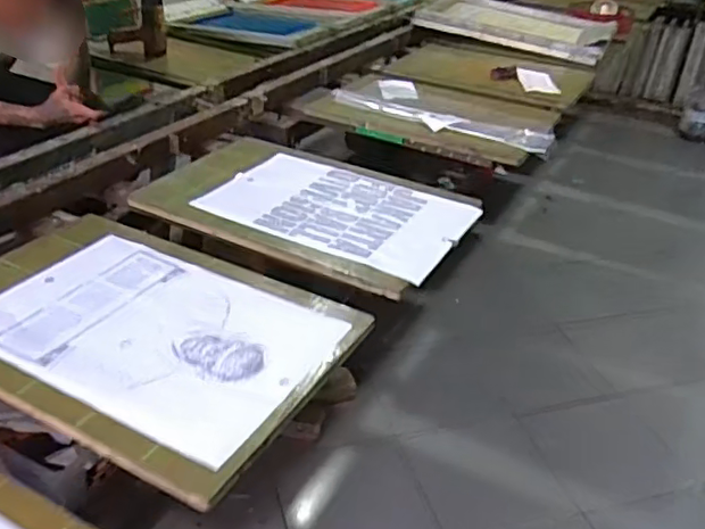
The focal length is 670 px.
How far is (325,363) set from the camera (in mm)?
914

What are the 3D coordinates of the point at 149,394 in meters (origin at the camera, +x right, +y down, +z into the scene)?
(-0.255, 0.163, 0.833)

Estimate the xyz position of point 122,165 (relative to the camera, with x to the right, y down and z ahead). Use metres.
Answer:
(-0.485, -0.209, 1.405)

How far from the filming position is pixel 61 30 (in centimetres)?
162.3

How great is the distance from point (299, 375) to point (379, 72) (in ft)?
5.082

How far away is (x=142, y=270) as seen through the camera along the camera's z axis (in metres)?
1.070

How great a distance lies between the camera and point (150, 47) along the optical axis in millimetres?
2116

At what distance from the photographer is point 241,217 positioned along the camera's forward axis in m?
1.251

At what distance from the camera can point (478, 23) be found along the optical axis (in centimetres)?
234.4

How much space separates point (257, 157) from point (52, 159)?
1.396 ft

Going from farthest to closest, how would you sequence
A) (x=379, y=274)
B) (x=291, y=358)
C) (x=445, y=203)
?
(x=445, y=203), (x=379, y=274), (x=291, y=358)

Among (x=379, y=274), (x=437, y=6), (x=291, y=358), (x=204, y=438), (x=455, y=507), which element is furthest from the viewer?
(x=437, y=6)

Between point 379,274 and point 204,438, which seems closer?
point 204,438

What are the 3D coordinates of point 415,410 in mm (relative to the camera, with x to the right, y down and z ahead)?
(208, 482, 2221)

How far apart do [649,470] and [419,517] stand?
28.03 inches

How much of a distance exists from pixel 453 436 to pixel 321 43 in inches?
52.59

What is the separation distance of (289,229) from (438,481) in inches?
44.12

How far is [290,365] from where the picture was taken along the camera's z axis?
90.4cm

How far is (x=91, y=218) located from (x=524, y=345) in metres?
1.760

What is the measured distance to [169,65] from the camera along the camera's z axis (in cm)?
219.6

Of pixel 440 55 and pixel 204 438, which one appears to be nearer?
pixel 204 438

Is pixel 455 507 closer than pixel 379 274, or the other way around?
pixel 379 274

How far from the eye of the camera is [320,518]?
1.938m
